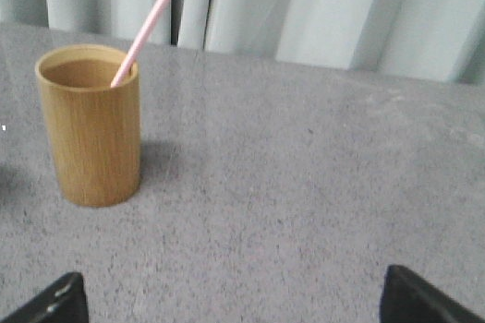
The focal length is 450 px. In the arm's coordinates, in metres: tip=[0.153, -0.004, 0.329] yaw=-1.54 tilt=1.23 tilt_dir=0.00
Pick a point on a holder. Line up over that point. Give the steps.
Holder: pixel (90, 127)
Going straight down, the gripper lands: below the picture
Gap right in the picture: about -0.114 m
Gap up in the picture: about 0.244 m
Picture right, in the arm's axes = (cos(yaw), sin(yaw)) = (cos(-1.54), sin(-1.54)) = (0.031, -1.000)
Picture up, in the arm's axes = (-sin(yaw), cos(yaw)) = (1.000, 0.031)
Move = gap right * picture right + gap up * picture up = -0.114 * (0.031, -1.000) + 0.244 * (1.000, 0.031) = (0.240, 0.122) m
New position = tip + move = (0.153, -0.004) + (0.240, 0.122) = (0.393, 0.118) m
Distance to move = sqrt(0.240^2 + 0.122^2) = 0.269 m
Already lined up (within 0.02 m)? 0.269 >= 0.02, so no
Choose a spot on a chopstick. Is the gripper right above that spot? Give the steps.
Chopstick: pixel (151, 22)
Going straight down, the gripper lands: below the picture
Gap right in the picture: about -0.070 m
Gap up in the picture: about 0.309 m
Picture right, in the arm's axes = (cos(yaw), sin(yaw)) = (cos(-1.54), sin(-1.54)) = (0.031, -1.000)
Picture up, in the arm's axes = (-sin(yaw), cos(yaw)) = (1.000, 0.031)
Move = gap right * picture right + gap up * picture up = -0.070 * (0.031, -1.000) + 0.309 * (1.000, 0.031) = (0.307, 0.080) m
New position = tip + move = (0.153, -0.004) + (0.307, 0.080) = (0.460, 0.076) m
Distance to move = sqrt(0.307^2 + 0.080^2) = 0.317 m
Lined up (within 0.02 m)? 0.317 >= 0.02, so no
